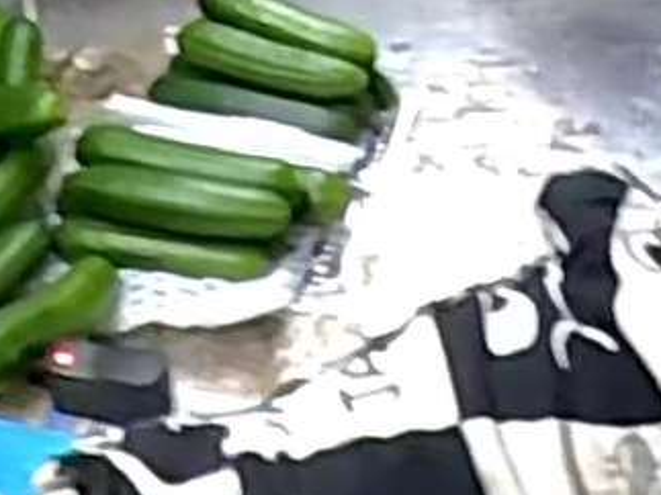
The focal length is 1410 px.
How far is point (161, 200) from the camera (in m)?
0.715
